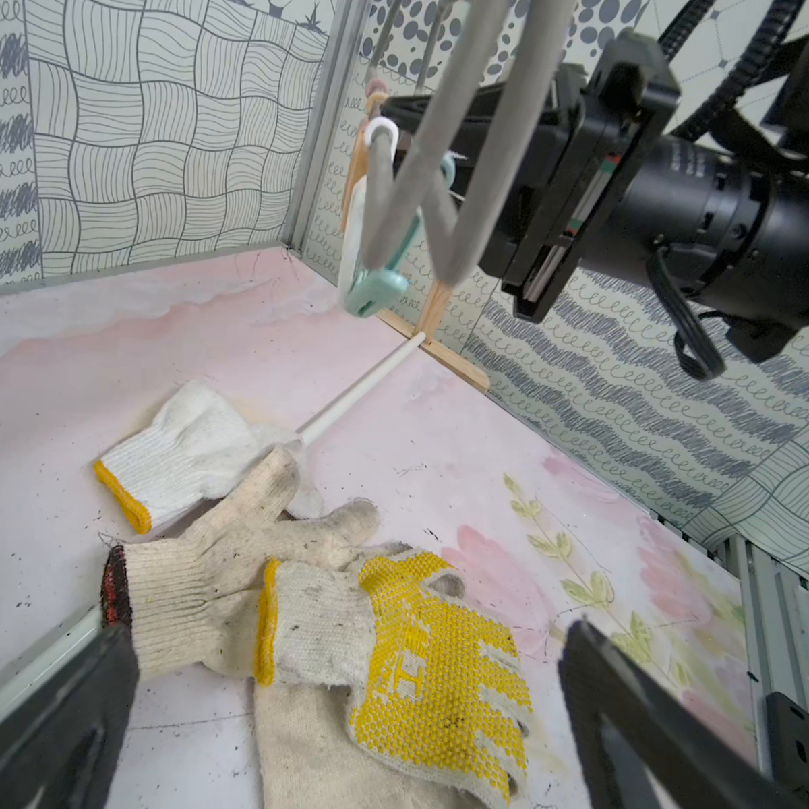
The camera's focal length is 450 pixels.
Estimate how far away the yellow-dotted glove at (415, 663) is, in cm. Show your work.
Real span ≈ 17.9 cm
Edge pixels: (267, 567), (525, 734)
Span in the image = √((525 - 267)² + (734 - 567)²) = 307 px
Distance from the camera = focal length × real span / span in the image = 450 × 17.9 / 307 = 26.2 cm
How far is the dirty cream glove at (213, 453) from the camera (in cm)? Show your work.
Real span ≈ 15.2 cm
Edge pixels: (93, 464), (302, 445)
Span in the image = √((302 - 93)² + (464 - 445)²) = 210 px
Distance from the camera = focal length × real span / span in the image = 450 × 15.2 / 210 = 32.6 cm
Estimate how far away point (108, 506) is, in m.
0.313
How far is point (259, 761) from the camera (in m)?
0.235
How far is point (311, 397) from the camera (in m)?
0.472
